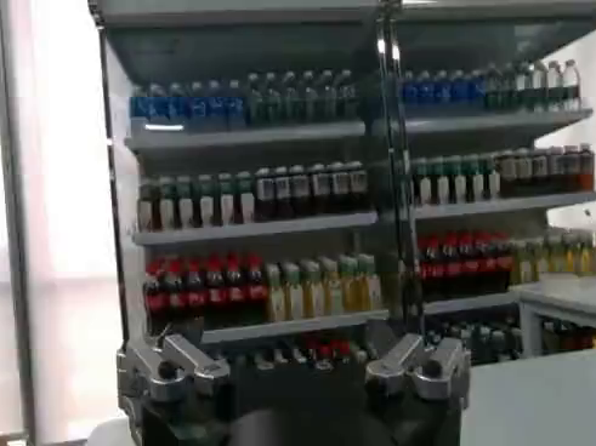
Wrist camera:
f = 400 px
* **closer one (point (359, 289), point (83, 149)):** point (359, 289)
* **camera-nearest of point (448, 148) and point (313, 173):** point (313, 173)
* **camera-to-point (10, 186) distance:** 1.8 m
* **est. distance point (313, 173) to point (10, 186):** 1.5 m
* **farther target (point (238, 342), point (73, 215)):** point (73, 215)
